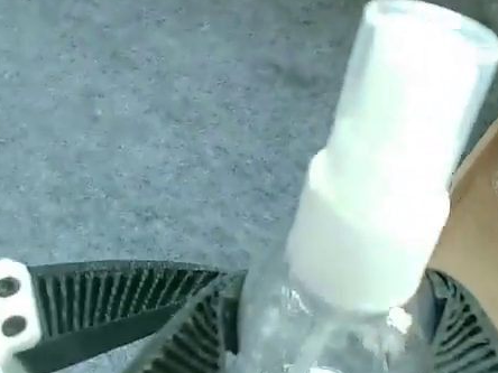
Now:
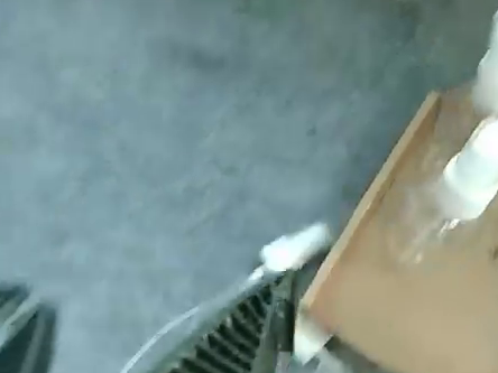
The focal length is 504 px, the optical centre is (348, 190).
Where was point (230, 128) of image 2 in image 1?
[318, 132]
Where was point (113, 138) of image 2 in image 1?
[213, 132]
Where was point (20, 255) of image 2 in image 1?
[116, 222]
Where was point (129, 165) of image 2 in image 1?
[225, 155]
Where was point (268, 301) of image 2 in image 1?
on the gripper
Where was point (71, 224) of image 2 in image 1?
[166, 199]
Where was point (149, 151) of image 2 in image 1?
[244, 145]
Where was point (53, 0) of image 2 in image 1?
[174, 25]
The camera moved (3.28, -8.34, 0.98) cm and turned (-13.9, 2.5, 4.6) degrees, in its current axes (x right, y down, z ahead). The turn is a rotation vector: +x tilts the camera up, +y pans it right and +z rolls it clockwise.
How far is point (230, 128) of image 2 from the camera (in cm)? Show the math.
Same point in image 1: (318, 132)
Lens distortion: small
With the camera's turn undone = (318, 132) rotated by (13.9, -2.5, -4.6) degrees = (283, 5)
Shift in y = 5 - 128 = -123 px
Pixels from centre = 5 - 190 = -185 px
Depth = (focal length × move down - pixels from centre × move ahead) / shift = (504 × (-8.34) - (-185) × 0.98) / (-123) = (-4203.36 - (-181.3)) / (-123) = -4022.06 / (-123) = 32.7 cm
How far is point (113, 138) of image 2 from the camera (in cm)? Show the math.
Same point in image 1: (213, 132)
Lens distortion: small
With the camera's turn undone = (213, 132) rotated by (13.9, -2.5, -4.6) degrees = (171, 13)
Shift in y = 13 - 138 = -125 px
Pixels from centre = 13 - 190 = -177 px
Depth = (focal length × move down - pixels from centre × move ahead) / shift = (504 × (-8.34) - (-177) × 0.98) / (-125) = (-4203.36 - (-173.46)) / (-125) = -4029.9 / (-125) = 32.2 cm
